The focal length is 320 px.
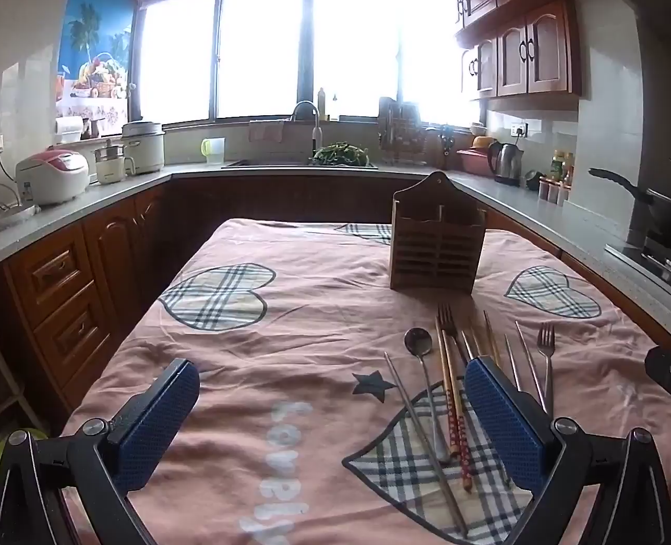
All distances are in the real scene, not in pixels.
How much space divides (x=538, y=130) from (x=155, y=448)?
1.948 m

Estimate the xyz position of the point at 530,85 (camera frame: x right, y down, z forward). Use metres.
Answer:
(0.847, -0.796, 1.024)

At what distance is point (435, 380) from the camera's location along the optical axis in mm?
314

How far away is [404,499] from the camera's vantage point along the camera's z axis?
7.55 inches

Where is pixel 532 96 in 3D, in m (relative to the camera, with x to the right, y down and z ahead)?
(0.892, -0.783, 1.085)

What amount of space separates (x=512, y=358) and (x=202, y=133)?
7.108ft

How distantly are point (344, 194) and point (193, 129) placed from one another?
1.212 m

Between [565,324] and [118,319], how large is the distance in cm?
140.5

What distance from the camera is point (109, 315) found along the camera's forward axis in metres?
1.011

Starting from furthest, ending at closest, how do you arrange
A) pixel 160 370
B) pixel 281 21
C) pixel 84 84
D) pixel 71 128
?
1. pixel 281 21
2. pixel 84 84
3. pixel 71 128
4. pixel 160 370

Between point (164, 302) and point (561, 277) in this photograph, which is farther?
point (561, 277)

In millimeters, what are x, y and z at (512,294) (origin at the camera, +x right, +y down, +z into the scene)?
(304, 39, 495)

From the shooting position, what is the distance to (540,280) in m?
0.531

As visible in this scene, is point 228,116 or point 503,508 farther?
point 228,116

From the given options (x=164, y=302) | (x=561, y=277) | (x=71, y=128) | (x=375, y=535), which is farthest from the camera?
(x=71, y=128)

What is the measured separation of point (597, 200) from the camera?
806mm

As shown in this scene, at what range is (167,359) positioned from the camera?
1.045 feet

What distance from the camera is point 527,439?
0.063 m

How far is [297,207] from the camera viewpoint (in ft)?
5.089

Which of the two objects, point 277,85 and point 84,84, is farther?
point 277,85

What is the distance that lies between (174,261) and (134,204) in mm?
488

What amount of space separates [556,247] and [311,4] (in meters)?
2.191

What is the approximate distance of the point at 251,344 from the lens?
0.355 meters
